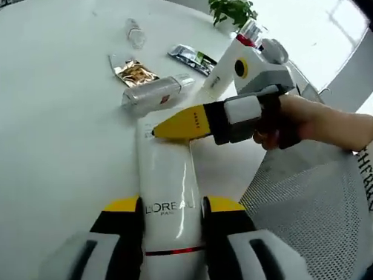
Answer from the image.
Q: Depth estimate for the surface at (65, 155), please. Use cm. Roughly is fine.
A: about 12 cm
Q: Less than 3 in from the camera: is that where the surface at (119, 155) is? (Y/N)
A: N
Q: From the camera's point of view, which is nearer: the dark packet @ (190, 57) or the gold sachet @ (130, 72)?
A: the gold sachet
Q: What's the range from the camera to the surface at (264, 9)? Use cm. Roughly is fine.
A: about 154 cm
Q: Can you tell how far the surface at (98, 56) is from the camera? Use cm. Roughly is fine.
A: about 21 cm
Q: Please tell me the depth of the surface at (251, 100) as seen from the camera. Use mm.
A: about 130 mm
